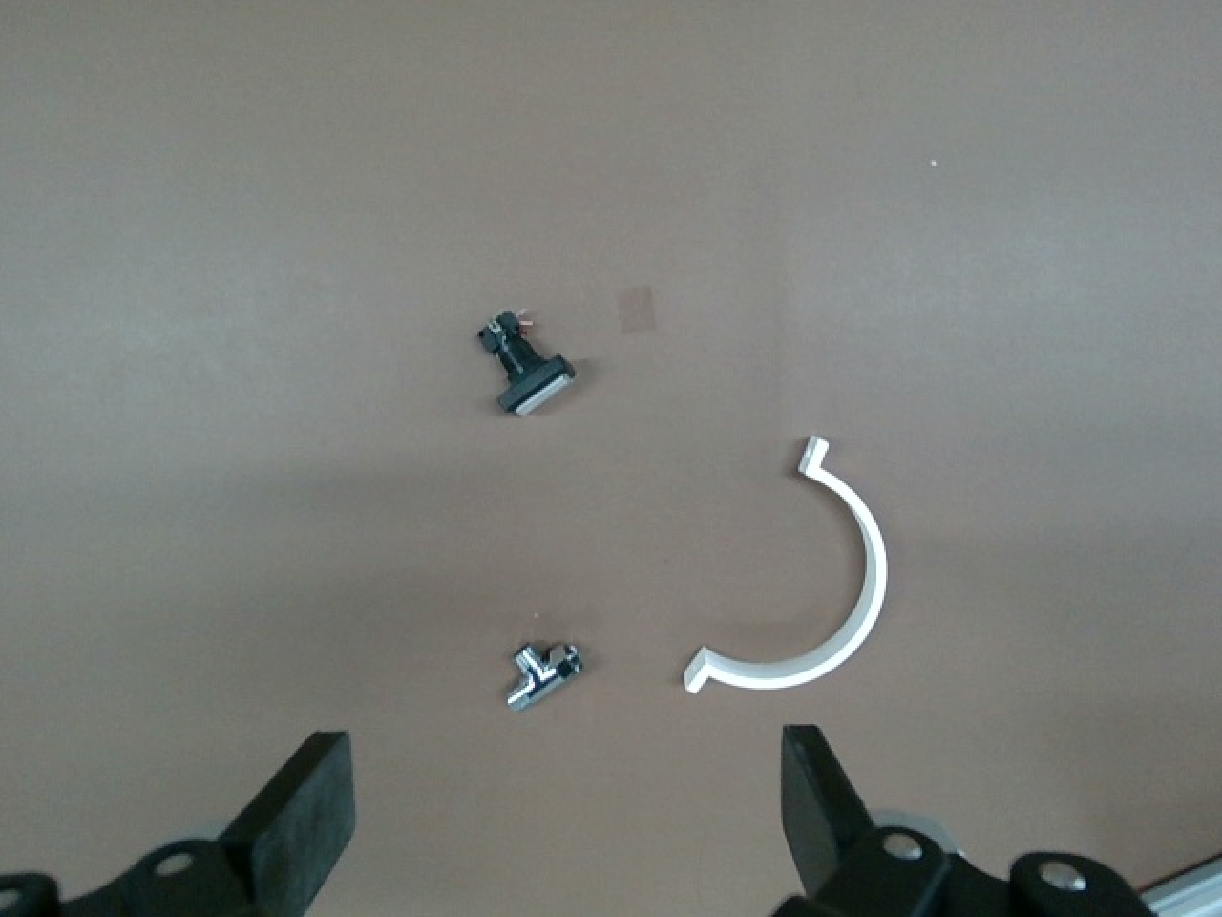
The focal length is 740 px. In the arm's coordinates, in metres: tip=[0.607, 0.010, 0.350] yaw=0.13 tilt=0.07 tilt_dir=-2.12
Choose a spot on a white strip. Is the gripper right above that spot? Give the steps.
White strip: at (760, 677)
Where the gripper would land: (623, 486)
Offset right in the picture: about 0.094 m
Offset up in the picture: about -0.133 m
Picture right, in the arm's axes = (cos(yaw), sin(yaw)) = (cos(0.13), sin(0.13)) = (0.992, 0.130)
Picture up, in the arm's axes = (-sin(yaw), cos(yaw)) = (-0.130, 0.992)
Move = offset right * picture right + offset up * picture up = 0.094 * (0.992, 0.130) + (-0.133) * (-0.130, 0.992) = (0.111, -0.120) m
Target = tip + move = (0.607, 0.010) + (0.111, -0.120) = (0.718, -0.110) m
Length of the move = sqrt(0.111^2 + (-0.120)^2) = 0.163 m
Lined up (within 0.02 m)? 0.163 >= 0.02, so no
